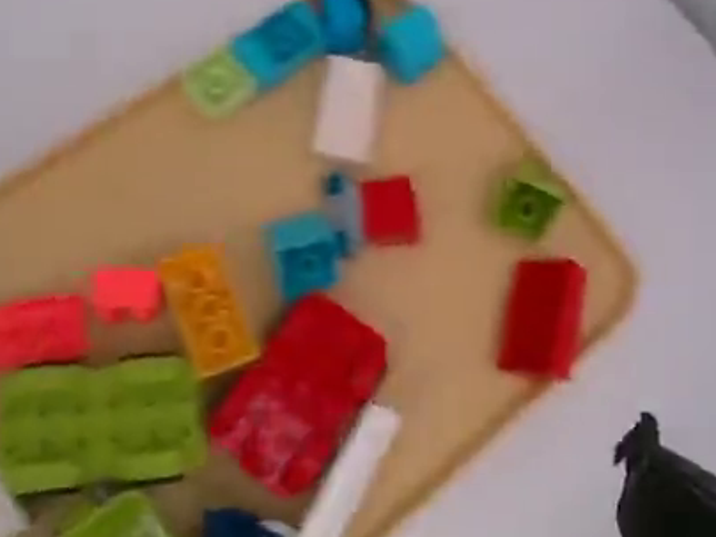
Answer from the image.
Q1. Which direction word would mislead someone about where the red block seen at (544, 300) is relative to the orange block seen at (215, 326), left or right?
A1. Left.

Q2. Which direction word would mislead someone about where the light-blue block seen at (286, 41) is relative to the red block seen at (544, 300), right or left?
A2. Right.

Q3. Suppose you tipped the photo onto its side so its top edge faced right. Which of the orange block seen at (215, 326) or the light-blue block seen at (286, 41) would sit nearer the left edge?
A3. The orange block.

Q4. Measuring distance in pixels from the image's bottom edge, which of the orange block seen at (215, 326) or the light-blue block seen at (286, 41) is closer?
A4. The orange block.

